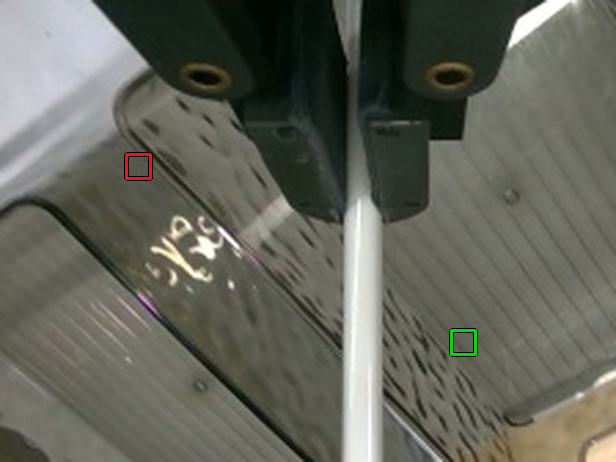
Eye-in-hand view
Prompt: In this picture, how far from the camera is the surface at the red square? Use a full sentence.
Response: The scene depth at the surface at the red square is 25.9 cm.

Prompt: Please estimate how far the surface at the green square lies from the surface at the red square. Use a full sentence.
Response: The direct distance between the surface at the green square and the surface at the red square works out to 17.6 cm.

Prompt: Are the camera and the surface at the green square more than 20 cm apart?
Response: yes

